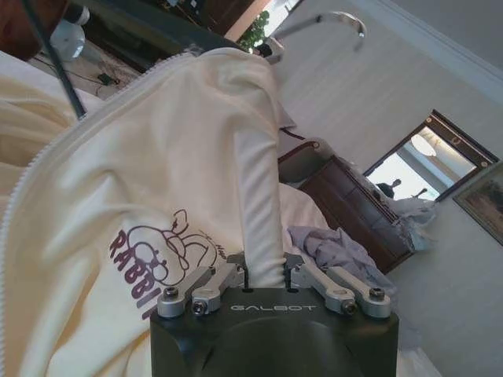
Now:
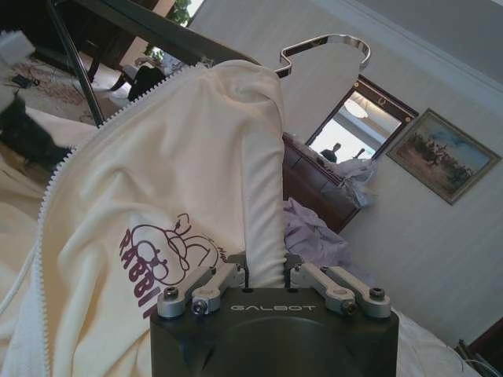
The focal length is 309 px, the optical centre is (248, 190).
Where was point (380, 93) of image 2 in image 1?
[456, 132]
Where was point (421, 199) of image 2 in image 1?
[489, 255]
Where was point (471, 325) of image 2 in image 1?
out of view
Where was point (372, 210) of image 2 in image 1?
[428, 257]
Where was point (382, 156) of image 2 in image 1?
[447, 200]
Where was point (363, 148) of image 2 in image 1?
[425, 188]
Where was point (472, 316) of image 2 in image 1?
out of view
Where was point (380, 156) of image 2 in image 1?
[444, 200]
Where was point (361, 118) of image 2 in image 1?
[428, 157]
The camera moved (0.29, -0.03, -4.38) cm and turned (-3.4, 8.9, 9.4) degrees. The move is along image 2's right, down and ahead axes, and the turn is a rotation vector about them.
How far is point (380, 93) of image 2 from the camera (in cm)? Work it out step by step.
Same point in image 1: (456, 132)
Lens distortion: small
Corrected for the turn = (456, 132) rotated by (3.4, -8.9, -9.4) degrees = (383, 91)
Shift in x = 383 - 380 = 3 px, too small to triangulate
Estimated depth ~ 321.6 cm
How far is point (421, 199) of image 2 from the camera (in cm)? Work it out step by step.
Same point in image 1: (489, 255)
Lens distortion: small
Corrected for the turn = (489, 255) rotated by (3.4, -8.9, -9.4) degrees = (423, 198)
Shift in x = 423 - 421 = 2 px, too small to triangulate
Estimated depth ~ 310.3 cm
